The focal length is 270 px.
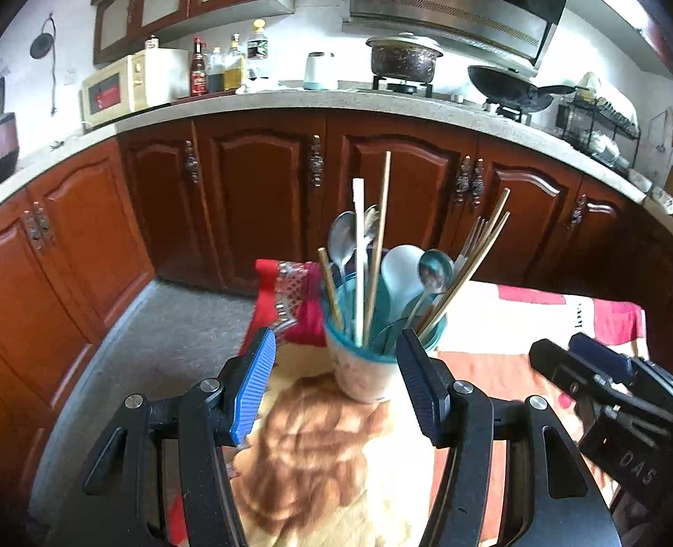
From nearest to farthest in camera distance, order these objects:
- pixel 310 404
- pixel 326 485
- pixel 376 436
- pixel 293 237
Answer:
pixel 326 485
pixel 376 436
pixel 310 404
pixel 293 237

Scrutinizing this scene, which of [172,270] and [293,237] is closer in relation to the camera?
[293,237]

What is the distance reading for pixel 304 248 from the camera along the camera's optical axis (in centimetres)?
86.0

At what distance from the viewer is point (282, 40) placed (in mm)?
853

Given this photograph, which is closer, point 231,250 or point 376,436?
point 376,436

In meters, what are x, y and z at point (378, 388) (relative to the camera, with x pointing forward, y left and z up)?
(0.248, -0.041, -0.113)

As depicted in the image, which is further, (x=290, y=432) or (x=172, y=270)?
(x=172, y=270)

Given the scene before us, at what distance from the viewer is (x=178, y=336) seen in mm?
916

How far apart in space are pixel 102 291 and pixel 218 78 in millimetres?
921

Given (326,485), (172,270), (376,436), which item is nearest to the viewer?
(326,485)

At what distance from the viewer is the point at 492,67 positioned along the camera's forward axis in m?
0.567

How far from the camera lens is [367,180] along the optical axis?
68.9 centimetres

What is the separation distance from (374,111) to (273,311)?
20.30 inches

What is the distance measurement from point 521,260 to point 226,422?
95.2cm

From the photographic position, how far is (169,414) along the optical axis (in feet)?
0.213

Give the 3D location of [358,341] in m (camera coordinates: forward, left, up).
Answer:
(0.258, -0.022, -0.066)

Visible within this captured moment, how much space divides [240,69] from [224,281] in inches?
32.57

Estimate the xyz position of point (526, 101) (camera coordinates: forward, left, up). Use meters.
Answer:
(0.574, -0.613, 0.550)

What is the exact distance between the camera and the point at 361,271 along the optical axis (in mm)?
252

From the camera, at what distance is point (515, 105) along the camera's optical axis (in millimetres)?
615

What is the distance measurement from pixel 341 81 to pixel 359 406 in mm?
1186

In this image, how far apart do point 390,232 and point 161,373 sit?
0.926 m

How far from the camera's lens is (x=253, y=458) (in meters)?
0.223
